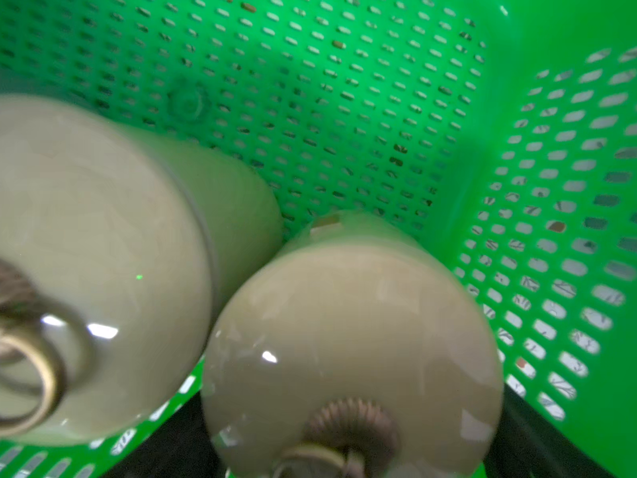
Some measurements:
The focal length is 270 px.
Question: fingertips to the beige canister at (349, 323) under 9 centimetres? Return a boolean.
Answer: True

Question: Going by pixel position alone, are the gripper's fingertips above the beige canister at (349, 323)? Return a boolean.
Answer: False

